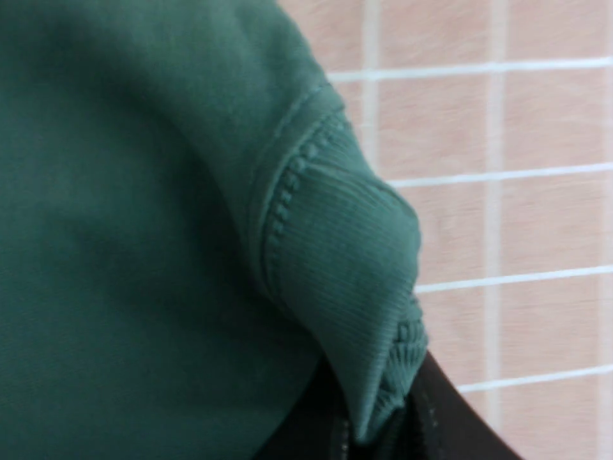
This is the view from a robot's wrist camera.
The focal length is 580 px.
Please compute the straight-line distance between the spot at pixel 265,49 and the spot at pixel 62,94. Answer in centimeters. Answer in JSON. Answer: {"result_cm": 4.9}
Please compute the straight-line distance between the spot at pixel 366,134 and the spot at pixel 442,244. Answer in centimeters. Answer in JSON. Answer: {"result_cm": 5.4}
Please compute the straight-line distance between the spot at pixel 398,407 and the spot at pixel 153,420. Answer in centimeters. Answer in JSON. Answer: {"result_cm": 7.9}
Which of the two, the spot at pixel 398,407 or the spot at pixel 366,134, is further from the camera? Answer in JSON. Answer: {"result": "spot at pixel 366,134"}
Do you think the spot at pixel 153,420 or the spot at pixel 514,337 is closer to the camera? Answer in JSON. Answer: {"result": "spot at pixel 153,420"}
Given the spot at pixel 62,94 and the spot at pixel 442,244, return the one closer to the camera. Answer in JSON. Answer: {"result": "spot at pixel 62,94"}
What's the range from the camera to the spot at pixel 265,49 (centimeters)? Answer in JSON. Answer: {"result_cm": 13.2}
